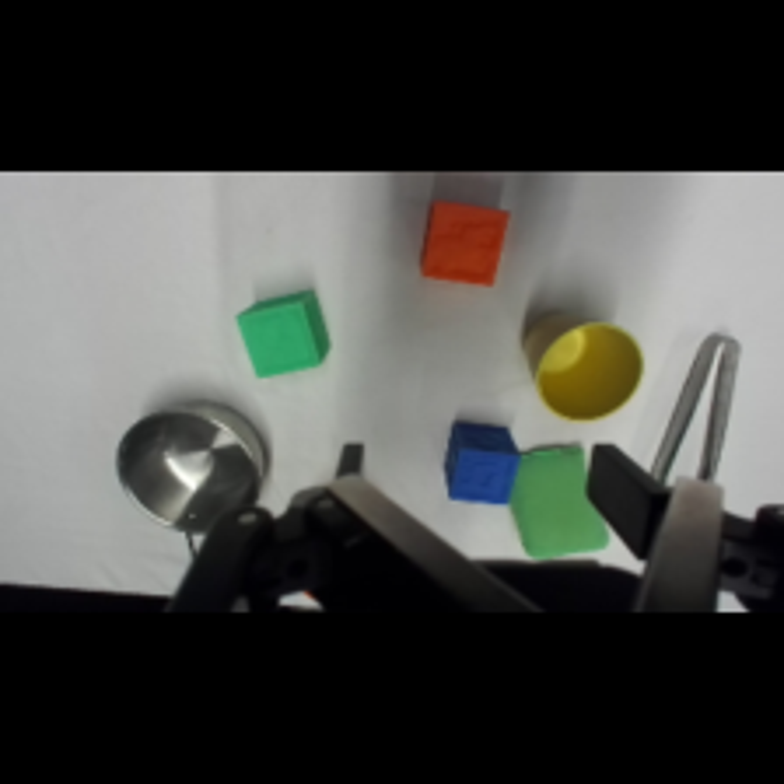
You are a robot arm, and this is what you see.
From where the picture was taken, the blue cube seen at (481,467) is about 39.0 centimeters away.
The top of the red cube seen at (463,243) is 5.1 centimeters above the table.
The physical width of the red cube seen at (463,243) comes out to 5.2 centimeters.
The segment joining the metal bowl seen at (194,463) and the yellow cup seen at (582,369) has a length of 40.0 centimeters.
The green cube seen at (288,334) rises 5.0 centimeters from the table.
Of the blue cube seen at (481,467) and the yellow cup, the blue cube is less tall.
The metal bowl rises 4.8 centimeters from the table.
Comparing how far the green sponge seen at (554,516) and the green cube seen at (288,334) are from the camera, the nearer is the green cube.
